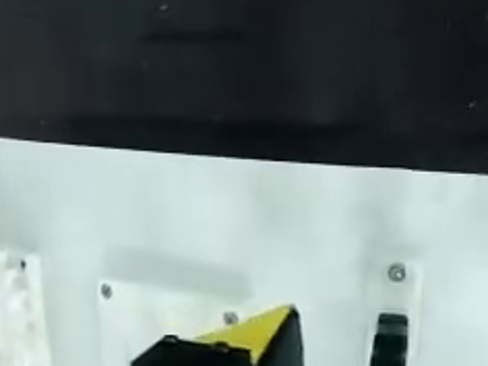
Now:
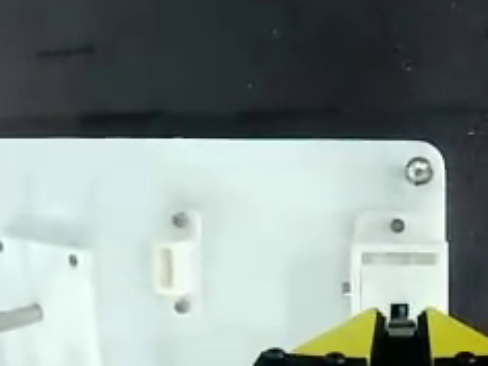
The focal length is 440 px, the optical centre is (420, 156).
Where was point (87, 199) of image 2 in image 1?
[247, 241]
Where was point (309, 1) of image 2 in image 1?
out of view
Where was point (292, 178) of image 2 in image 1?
out of view
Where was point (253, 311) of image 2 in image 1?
out of view
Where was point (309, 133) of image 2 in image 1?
out of view
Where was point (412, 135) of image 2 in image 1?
out of view
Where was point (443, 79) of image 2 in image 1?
out of view
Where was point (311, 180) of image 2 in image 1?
out of view
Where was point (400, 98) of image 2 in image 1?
out of view
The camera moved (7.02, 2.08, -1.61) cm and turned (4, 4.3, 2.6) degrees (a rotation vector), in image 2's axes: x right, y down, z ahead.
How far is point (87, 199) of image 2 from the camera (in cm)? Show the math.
In image 1: (247, 241)
Lens distortion: too large to triangulate
Depth ≈ 13.7 cm
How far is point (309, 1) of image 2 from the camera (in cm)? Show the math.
In image 1: out of view, so can't triangulate
Depth ≈ 16.4 cm
